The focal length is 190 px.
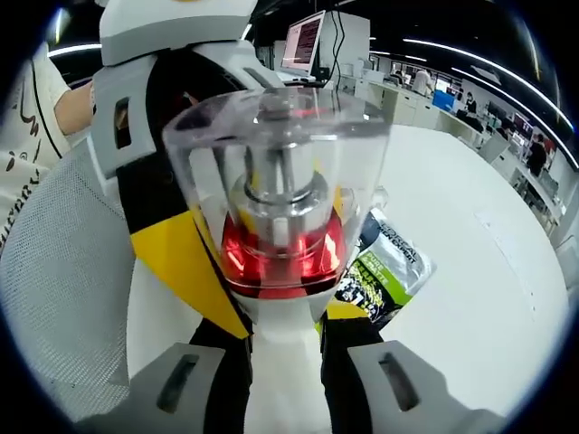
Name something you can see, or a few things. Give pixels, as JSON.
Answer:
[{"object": "grey mesh chair", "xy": [63, 298]}]

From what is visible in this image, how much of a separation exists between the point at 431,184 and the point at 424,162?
0.111m

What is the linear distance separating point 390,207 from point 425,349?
0.200 m

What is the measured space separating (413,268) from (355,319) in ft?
0.484

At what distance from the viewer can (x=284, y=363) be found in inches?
4.84

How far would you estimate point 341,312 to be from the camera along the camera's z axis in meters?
0.089

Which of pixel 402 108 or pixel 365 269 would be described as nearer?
pixel 365 269

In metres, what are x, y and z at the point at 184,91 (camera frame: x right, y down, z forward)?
(-0.056, -0.069, 0.077)

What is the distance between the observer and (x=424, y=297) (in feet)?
0.503

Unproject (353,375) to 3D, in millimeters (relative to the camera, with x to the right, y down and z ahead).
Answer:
(22, 54, 45)

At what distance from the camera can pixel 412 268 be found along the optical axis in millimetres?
179

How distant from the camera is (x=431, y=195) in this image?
0.899 ft

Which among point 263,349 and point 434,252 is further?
point 434,252

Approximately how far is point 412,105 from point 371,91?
1033 millimetres

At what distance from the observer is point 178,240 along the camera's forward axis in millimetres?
48

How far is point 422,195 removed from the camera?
0.897 ft

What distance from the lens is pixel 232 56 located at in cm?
7.0

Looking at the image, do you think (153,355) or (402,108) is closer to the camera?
(153,355)
